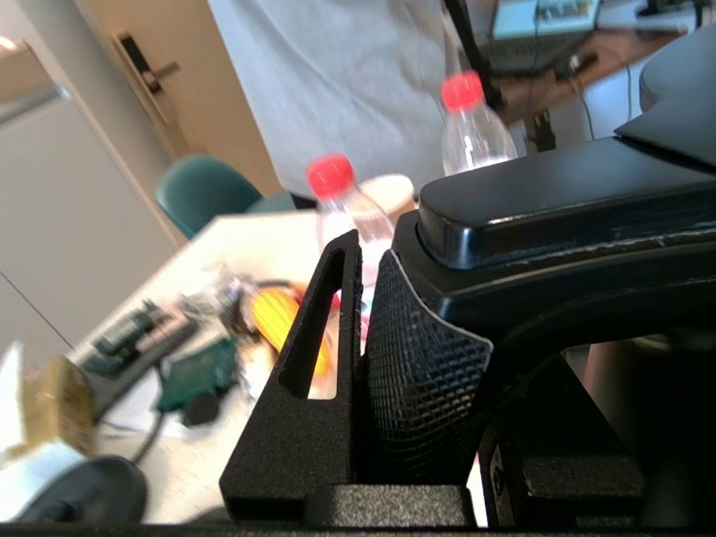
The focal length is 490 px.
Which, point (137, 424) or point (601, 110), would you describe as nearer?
point (137, 424)

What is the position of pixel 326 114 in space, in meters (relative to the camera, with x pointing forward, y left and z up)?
(0.768, 0.050, 0.243)

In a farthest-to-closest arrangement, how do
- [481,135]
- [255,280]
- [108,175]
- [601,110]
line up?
[108,175] > [601,110] > [255,280] > [481,135]

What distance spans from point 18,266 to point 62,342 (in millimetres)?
294

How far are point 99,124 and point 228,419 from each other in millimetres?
1822

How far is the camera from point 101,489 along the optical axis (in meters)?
0.41

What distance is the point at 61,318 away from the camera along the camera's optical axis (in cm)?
170.6

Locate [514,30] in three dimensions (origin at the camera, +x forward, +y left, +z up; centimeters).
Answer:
(132.2, -43.1, 65.4)

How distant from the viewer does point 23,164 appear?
64.21 inches

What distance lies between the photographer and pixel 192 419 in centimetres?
48.0

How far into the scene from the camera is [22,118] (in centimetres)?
164.6

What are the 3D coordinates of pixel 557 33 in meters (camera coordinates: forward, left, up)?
(1.225, -0.509, 0.600)

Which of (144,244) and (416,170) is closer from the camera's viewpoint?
(416,170)

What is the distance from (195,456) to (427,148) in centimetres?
55.8

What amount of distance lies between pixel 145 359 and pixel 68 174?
146.0cm

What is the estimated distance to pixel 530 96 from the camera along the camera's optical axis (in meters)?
1.04

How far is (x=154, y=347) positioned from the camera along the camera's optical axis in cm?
62.4

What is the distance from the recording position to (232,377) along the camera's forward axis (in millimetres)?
519

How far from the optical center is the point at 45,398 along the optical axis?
1.509ft

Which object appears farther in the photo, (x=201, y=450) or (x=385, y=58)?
(x=385, y=58)

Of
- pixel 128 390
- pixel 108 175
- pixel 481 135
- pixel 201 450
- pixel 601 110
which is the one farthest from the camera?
pixel 108 175

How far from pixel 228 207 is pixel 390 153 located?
776 millimetres

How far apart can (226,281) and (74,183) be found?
57.14 inches
